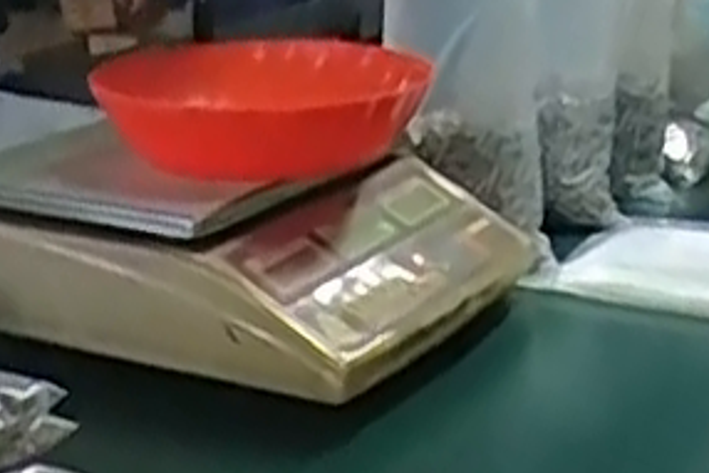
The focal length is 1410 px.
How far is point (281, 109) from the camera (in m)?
0.873
